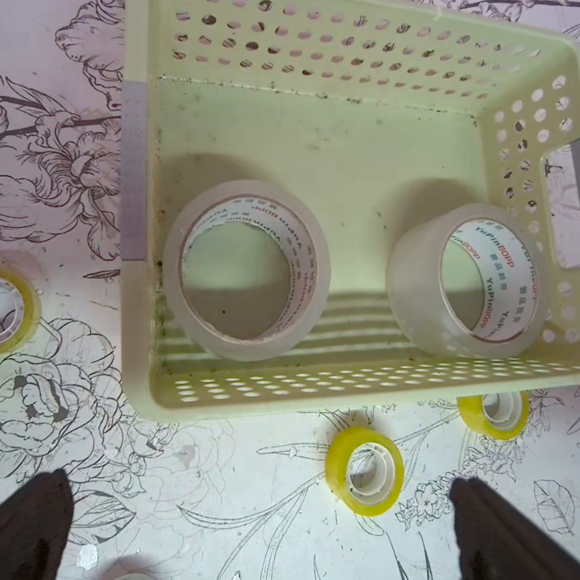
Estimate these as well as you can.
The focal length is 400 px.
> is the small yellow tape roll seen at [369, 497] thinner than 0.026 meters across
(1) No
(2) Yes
(1) No
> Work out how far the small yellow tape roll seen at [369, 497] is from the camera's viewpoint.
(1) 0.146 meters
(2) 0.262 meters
(2) 0.262 meters
